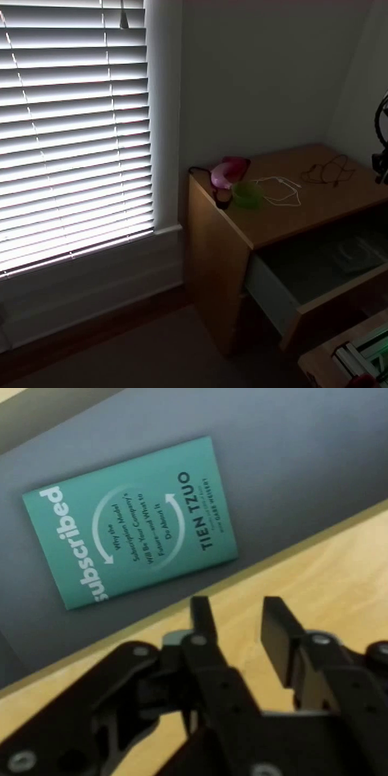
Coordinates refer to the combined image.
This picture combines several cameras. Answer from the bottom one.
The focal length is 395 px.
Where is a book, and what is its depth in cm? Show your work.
Pixel: (130, 523)
Edge pixels: (115, 464), (153, 585)
Size in the image = √((153 - 115)² + (585 - 464)²) = 127 px
Actual size ≈ 14.4 cm
Depth = focal length · actual size / size in the image = 395 · 14.4 / 127 = 44.8 cm
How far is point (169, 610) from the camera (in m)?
0.325
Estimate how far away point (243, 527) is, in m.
0.473
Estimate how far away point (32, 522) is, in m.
0.458
